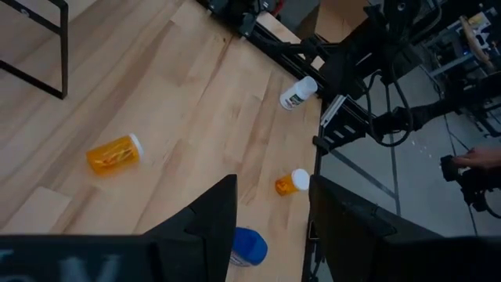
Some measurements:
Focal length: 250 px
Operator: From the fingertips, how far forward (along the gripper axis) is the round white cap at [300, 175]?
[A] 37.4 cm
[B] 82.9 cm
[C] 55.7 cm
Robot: A
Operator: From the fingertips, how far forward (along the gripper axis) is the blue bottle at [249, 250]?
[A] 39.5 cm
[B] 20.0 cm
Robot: B
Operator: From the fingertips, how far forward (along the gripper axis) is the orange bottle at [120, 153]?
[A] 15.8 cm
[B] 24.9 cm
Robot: B
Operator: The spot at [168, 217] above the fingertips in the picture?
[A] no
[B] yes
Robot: A
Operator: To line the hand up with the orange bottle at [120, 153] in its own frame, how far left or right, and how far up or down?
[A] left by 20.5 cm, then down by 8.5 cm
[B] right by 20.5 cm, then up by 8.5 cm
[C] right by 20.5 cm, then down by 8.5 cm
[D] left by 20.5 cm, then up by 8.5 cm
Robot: A
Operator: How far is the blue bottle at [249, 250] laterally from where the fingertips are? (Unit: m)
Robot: left by 0.015 m
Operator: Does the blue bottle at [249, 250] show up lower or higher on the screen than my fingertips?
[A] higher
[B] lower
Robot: B
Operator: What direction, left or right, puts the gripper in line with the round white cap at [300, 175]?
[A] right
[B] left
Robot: A
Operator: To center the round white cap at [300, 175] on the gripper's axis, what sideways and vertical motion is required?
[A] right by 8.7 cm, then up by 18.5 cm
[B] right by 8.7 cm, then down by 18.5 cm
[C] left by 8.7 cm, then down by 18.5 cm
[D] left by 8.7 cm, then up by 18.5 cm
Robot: B
